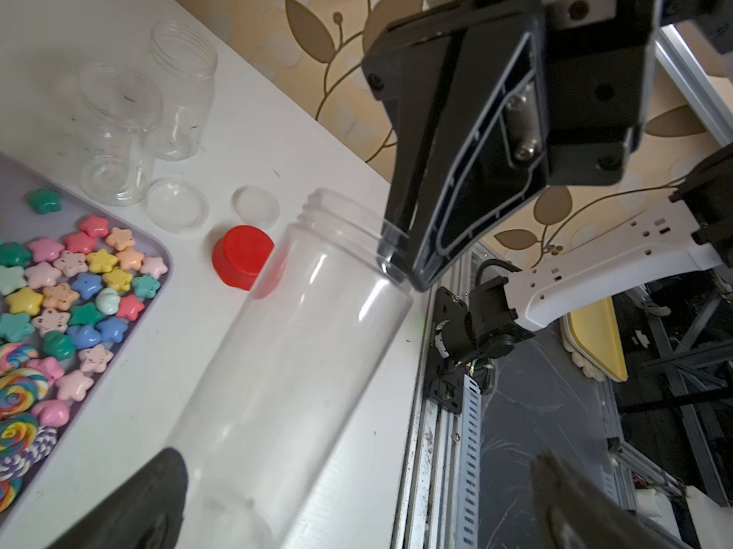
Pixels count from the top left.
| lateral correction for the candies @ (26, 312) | left |
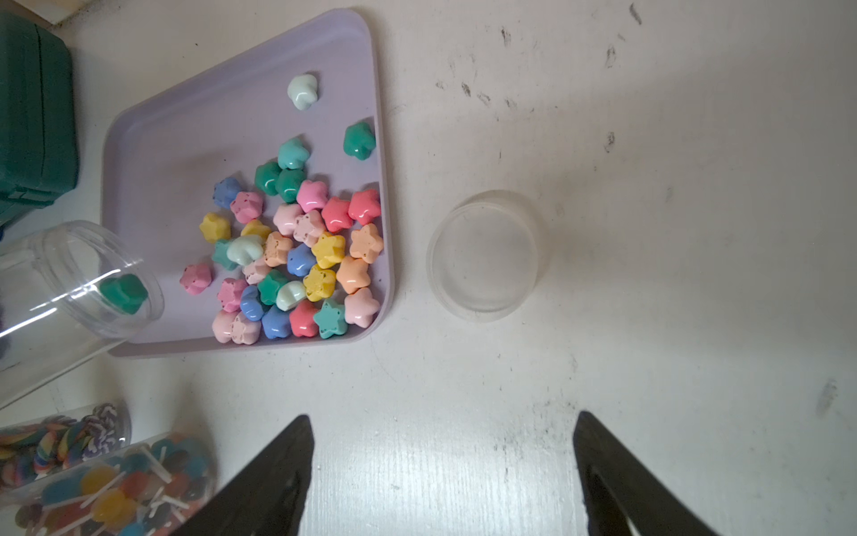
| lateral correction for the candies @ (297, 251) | left |
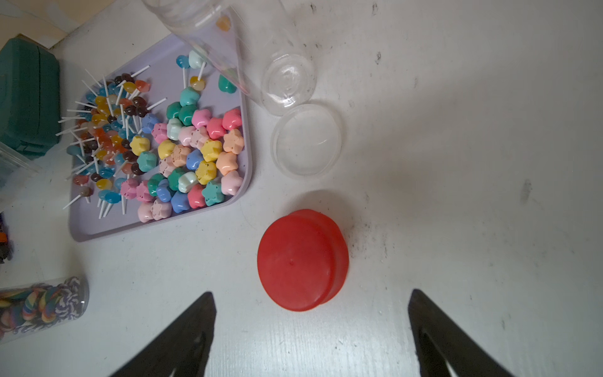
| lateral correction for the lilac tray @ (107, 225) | left |
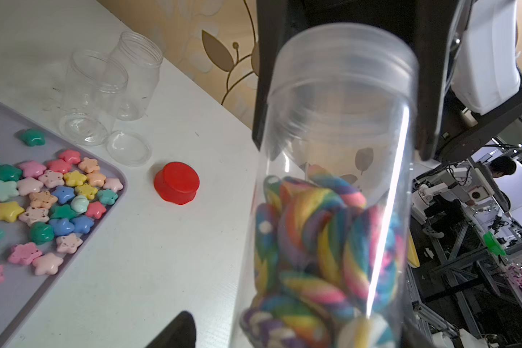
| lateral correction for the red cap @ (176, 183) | left |
